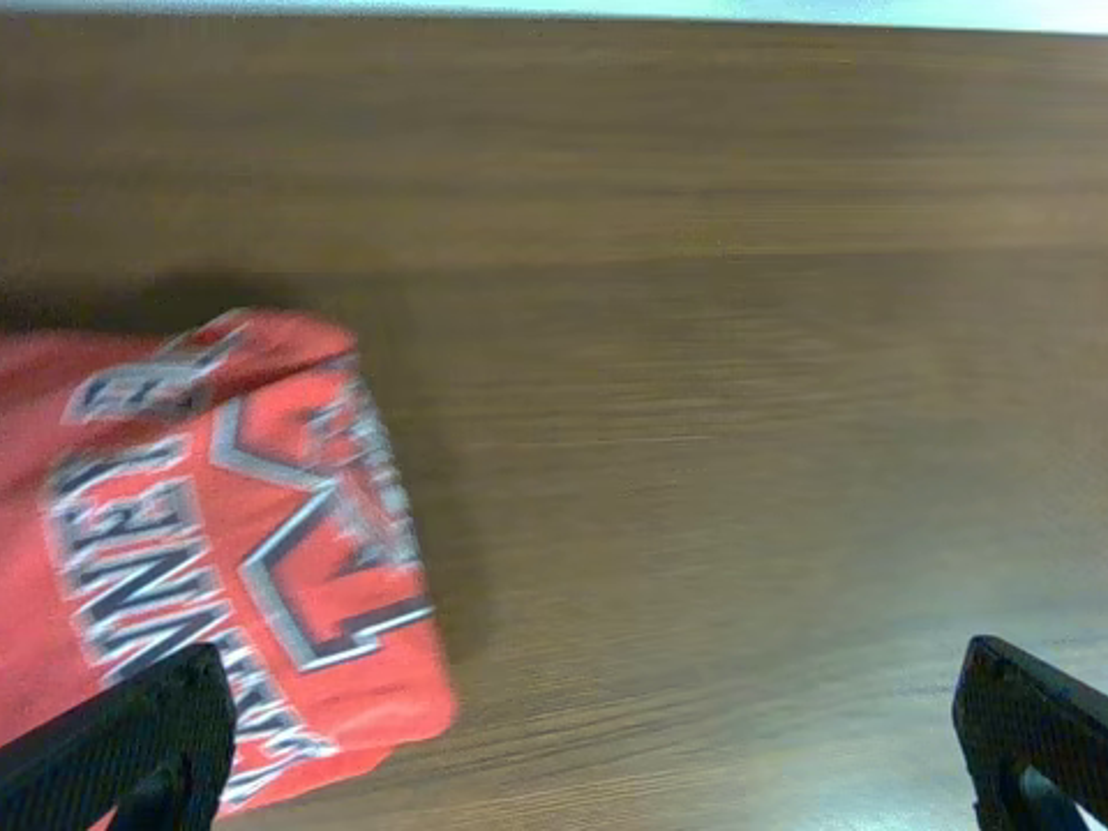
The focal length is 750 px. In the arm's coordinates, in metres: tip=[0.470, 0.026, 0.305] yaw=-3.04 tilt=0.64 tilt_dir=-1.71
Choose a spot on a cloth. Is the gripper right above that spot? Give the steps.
Cloth: at (132, 504)
Going straight down, the gripper lands at: (495, 570)
Gap right in the image ~ -0.142 m
Gap up in the image ~ 0.028 m
Image right, in the arm's axes = (cos(yaw), sin(yaw)) = (cos(-3.04), sin(-3.04)) = (-0.995, -0.101)
Image up, in the arm's axes = (-sin(yaw), cos(yaw)) = (0.101, -0.995)
Move = gap right * image right + gap up * image up = -0.142 * (-0.995, -0.101) + 0.028 * (0.101, -0.995) = (0.144, -0.014) m
Goal = tip + move = (0.470, 0.026) + (0.144, -0.014) = (0.614, 0.012) m
Length of the move = sqrt(0.144**2 + (-0.014)**2) = 0.145 m
Lined up (within 0.02 m)? 0.145 >= 0.02, so no
